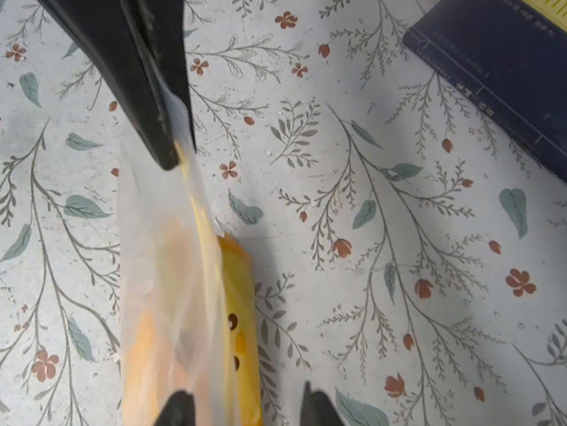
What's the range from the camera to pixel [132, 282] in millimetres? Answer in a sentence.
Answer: Pixel [132, 282] has a depth from the camera of 240 millimetres.
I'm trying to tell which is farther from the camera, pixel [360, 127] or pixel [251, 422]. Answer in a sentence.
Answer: In this photo, of pixel [360, 127] and pixel [251, 422], the more distant one is pixel [360, 127].
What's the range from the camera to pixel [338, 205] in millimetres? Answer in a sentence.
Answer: Pixel [338, 205] appears at a camera distance of 274 millimetres.
